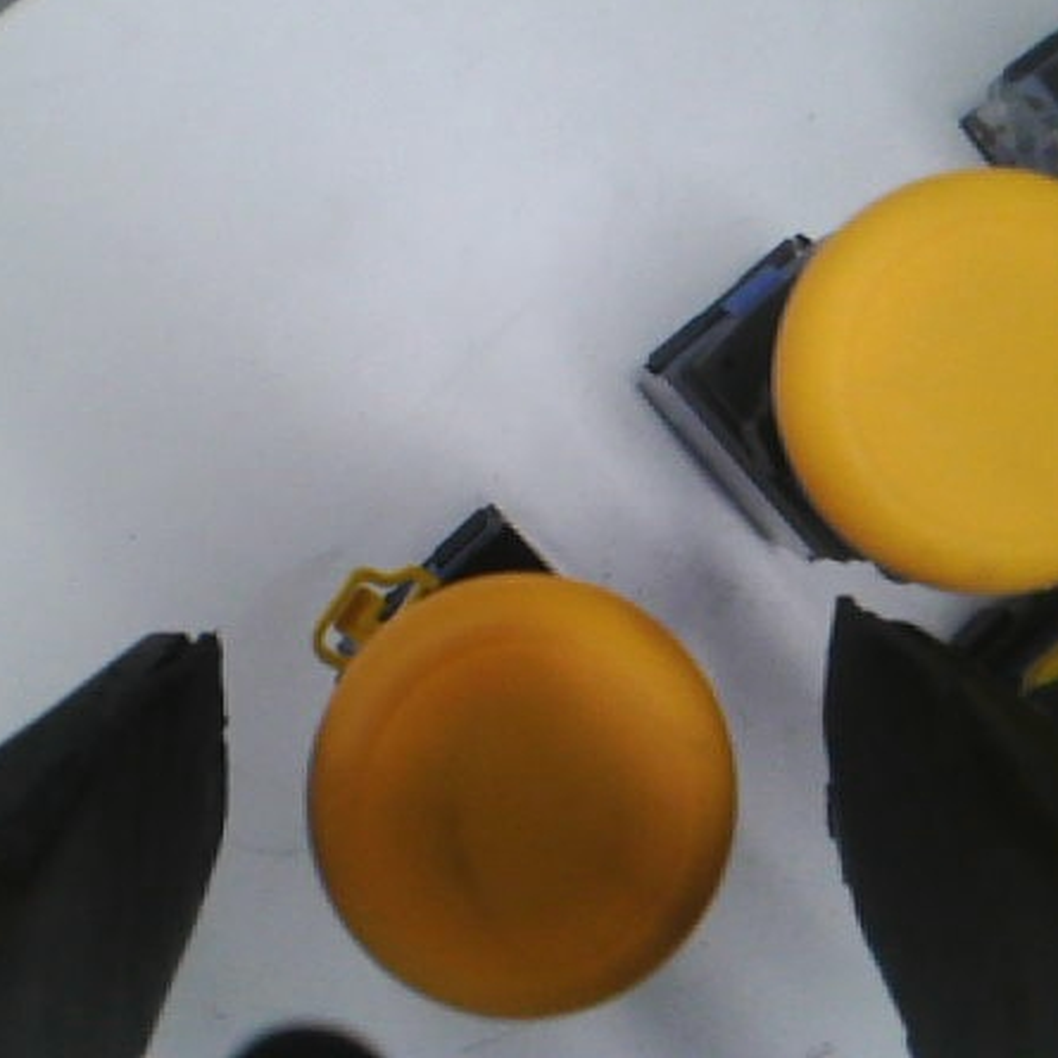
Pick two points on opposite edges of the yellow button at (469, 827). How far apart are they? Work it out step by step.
Physical size ≈ 3.8 cm
Edge pixels: (379, 961), (625, 599)
Size in pixels = sqrt((625 - 379)^2 + (961 - 599)^2) = 438 px
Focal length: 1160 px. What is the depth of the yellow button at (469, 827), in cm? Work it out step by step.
Depth = focal length * physical size / size in pixels = 1160 * 3.8 / 438 = 10.1 cm
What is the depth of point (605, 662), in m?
0.102
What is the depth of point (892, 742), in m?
0.108
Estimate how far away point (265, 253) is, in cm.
17.5
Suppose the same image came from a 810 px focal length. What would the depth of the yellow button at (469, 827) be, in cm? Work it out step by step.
Depth = focal length * physical size / size in pixels = 810 * 3.8 / 438 = 7.0 cm
